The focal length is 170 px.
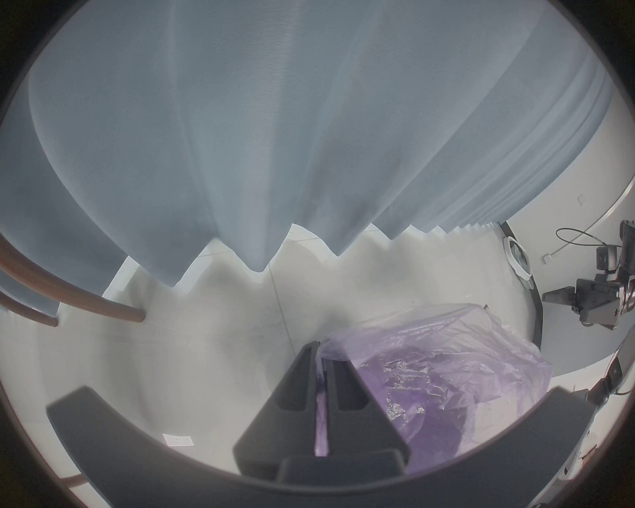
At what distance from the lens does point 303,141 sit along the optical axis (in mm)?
171

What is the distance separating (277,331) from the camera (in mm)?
331

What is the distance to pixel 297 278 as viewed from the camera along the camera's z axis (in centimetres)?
40.6

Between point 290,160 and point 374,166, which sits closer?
point 290,160

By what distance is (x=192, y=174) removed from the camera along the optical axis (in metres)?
0.180

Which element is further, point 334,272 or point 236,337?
point 334,272

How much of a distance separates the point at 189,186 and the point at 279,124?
6.53 inches

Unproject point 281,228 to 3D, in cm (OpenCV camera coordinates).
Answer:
(-6.3, -4.5, 28.8)

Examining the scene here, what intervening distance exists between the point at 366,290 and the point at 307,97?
432mm

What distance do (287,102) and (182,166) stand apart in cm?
15.2

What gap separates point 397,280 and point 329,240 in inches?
11.17

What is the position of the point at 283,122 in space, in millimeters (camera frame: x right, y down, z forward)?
(-27, -105, 113)

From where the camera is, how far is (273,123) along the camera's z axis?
4.07 inches

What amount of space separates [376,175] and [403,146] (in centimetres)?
5.3

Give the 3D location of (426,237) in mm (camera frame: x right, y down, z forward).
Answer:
(439, -69, 631)

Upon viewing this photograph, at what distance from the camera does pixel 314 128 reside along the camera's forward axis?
0.176m

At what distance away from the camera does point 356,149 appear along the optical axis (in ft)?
0.656

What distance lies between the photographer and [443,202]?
0.449 metres

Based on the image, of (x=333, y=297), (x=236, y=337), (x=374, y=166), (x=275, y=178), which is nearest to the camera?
(x=275, y=178)

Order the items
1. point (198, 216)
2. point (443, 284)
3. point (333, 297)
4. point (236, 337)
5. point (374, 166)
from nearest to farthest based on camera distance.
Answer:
point (374, 166) < point (198, 216) < point (236, 337) < point (333, 297) < point (443, 284)

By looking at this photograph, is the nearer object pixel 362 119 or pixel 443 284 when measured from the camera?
pixel 362 119

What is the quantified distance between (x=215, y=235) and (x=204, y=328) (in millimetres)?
192

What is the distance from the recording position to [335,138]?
198mm
